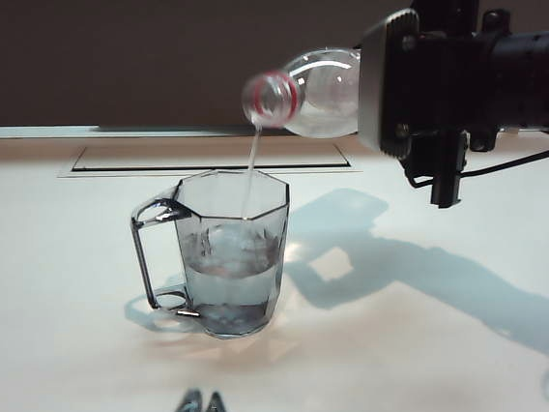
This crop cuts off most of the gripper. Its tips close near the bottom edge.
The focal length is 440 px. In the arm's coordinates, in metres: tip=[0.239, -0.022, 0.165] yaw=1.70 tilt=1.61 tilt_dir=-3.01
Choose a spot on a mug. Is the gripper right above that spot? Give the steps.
Mug: pixel (233, 252)
Where the gripper would land: below the picture
Offset right in the picture ~ -0.001 m
Offset up in the picture ~ 0.176 m
Picture right, in the arm's axes = (cos(yaw), sin(yaw)) = (cos(1.70), sin(1.70)) = (-0.129, 0.992)
Picture up, in the arm's axes = (-sin(yaw), cos(yaw)) = (-0.992, -0.129)
Move = offset right * picture right + offset up * picture up = -0.001 * (-0.129, 0.992) + 0.176 * (-0.992, -0.129) = (-0.174, -0.024) m
New position = tip + move = (0.239, -0.022) + (-0.174, -0.024) = (0.065, -0.046) m
Distance to move = sqrt((-0.174)**2 + (-0.024)**2) = 0.176 m
Lined up (within 0.02 m)? 0.176 >= 0.02, so no
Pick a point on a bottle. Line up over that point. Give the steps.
Bottle: pixel (317, 87)
Where the gripper would land: below the picture
Offset right in the picture ~ 0.052 m
Offset up in the picture ~ 0.218 m
Picture right, in the arm's axes = (cos(yaw), sin(yaw)) = (cos(1.70), sin(1.70)) = (-0.129, 0.992)
Picture up, in the arm's axes = (-sin(yaw), cos(yaw)) = (-0.992, -0.129)
Move = offset right * picture right + offset up * picture up = 0.052 * (-0.129, 0.992) + 0.218 * (-0.992, -0.129) = (-0.223, 0.023) m
New position = tip + move = (0.239, -0.022) + (-0.223, 0.023) = (0.016, 0.001) m
Distance to move = sqrt((-0.223)**2 + 0.023**2) = 0.224 m
Lined up to begin with (within 0.02 m)? 0.224 >= 0.02, so no
